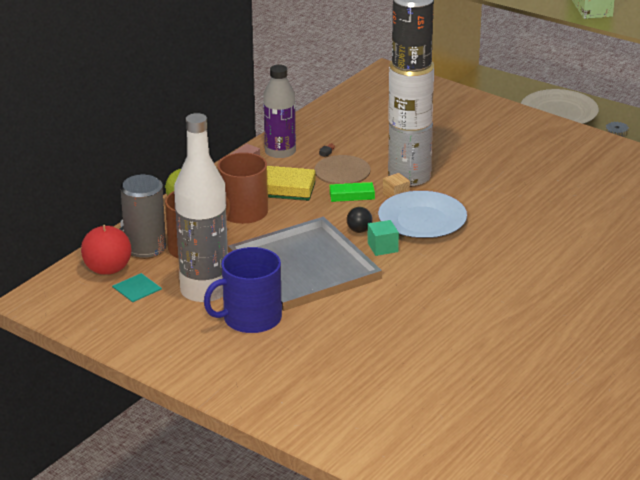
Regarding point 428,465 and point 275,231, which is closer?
point 428,465

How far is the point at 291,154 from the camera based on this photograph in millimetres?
3077

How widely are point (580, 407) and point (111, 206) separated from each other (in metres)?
1.247

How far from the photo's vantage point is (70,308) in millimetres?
2686

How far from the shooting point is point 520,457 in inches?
93.77

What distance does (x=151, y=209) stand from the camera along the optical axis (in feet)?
9.030

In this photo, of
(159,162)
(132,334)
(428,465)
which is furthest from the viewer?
(159,162)

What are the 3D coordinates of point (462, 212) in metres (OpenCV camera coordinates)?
(0.235, -0.045, 2.888)

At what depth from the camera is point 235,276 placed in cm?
258.3

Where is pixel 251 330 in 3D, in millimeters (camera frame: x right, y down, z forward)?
(-103, 136, 2626)

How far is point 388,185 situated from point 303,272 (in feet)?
0.882

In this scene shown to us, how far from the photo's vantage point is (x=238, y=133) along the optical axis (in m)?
3.672

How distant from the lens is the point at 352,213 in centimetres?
284.2

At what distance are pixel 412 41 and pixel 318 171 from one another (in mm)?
317

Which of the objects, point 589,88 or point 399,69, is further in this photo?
point 589,88

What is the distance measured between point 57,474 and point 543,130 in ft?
3.907

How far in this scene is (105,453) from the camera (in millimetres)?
3549
